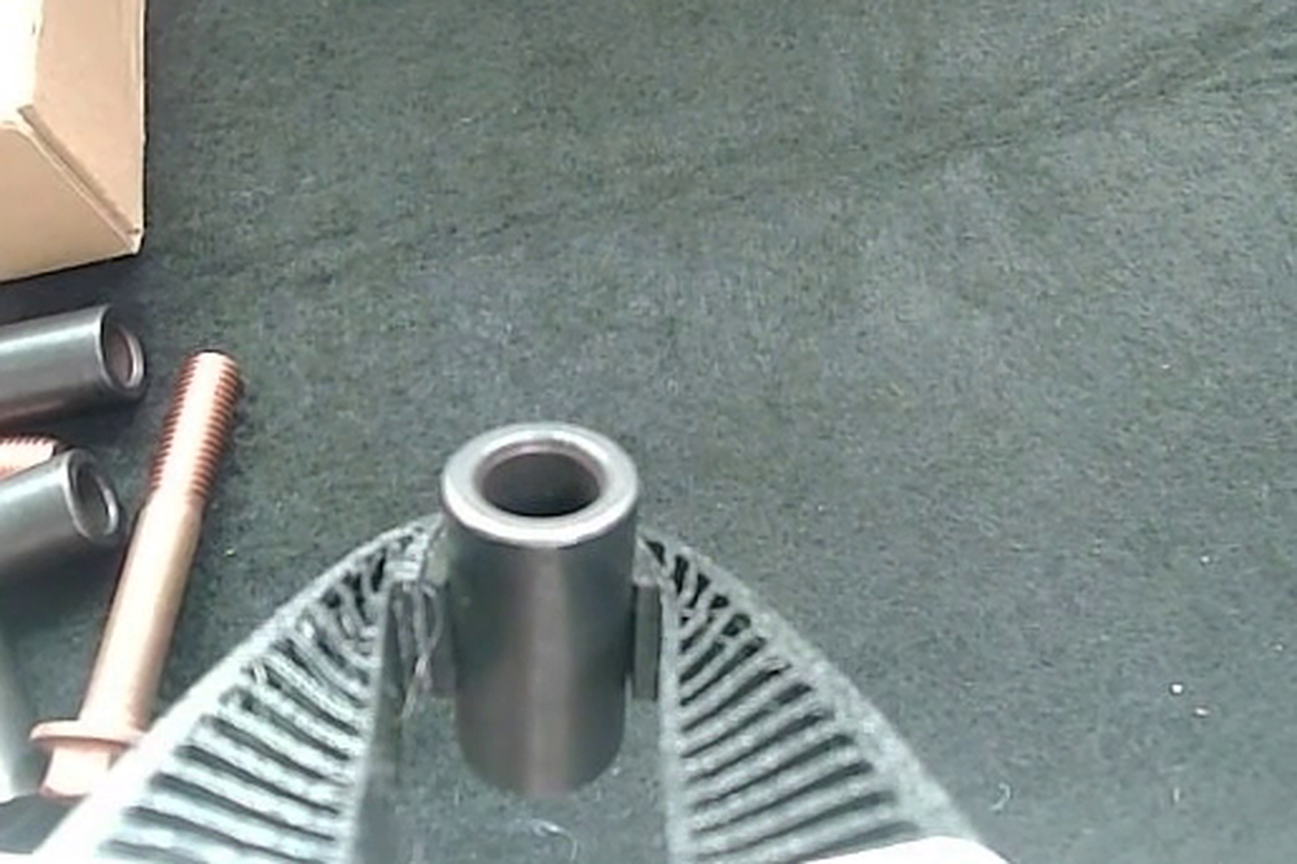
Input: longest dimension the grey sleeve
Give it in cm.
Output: 4.1 centimeters.
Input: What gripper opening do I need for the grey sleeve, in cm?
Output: 1.9 centimeters.
